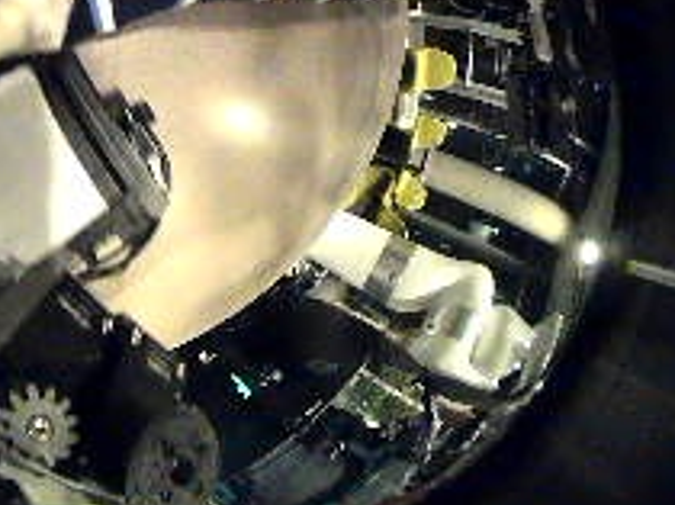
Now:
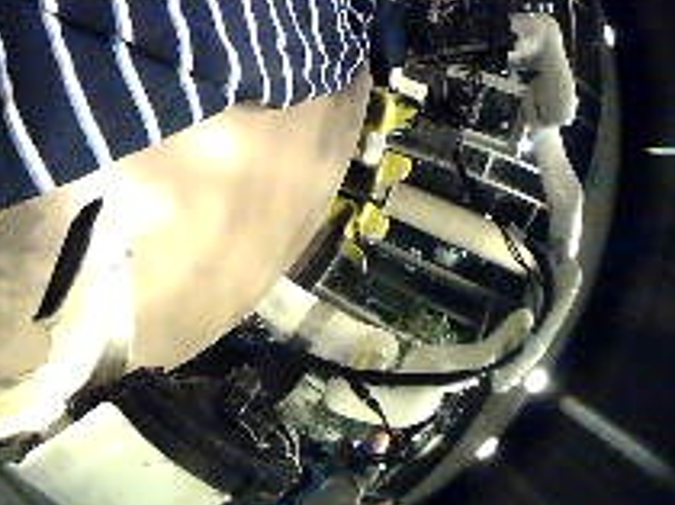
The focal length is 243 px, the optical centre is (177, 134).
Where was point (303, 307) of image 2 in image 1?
[377, 244]
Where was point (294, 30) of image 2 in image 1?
out of view
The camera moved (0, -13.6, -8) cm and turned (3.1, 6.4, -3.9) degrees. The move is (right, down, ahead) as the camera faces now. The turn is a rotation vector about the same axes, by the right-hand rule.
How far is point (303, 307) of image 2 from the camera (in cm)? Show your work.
Same point in image 1: (377, 244)
Lens distortion: too large to triangulate
Depth by eye ≈ 35.2 cm
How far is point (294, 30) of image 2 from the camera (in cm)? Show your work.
Same point in image 1: out of view, so can't triangulate
Depth by eye ≈ 16.6 cm
